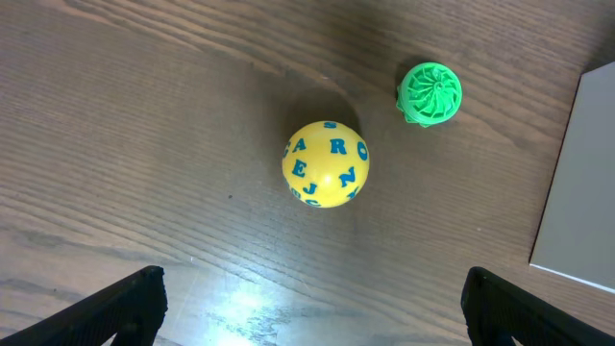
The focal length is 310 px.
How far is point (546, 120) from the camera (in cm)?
28.8
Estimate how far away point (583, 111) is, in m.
0.274
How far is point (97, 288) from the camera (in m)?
0.261
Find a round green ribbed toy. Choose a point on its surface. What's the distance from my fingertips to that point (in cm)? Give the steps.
Where the fingertips would meet: at (306, 284), depth ≈ 9.5 cm
Round green ribbed toy: at (430, 92), depth ≈ 25.7 cm
Forward = object depth - fingertip depth = 25.7 - 9.5 = 16.2 cm
Right of the fingertips ≈ 10.0 cm
Down from the fingertips ≈ -10.1 cm
Distance = √(forward² + right² + down²) = √(16.2² + 10.0² + (-10.1)²) = 21.6 cm
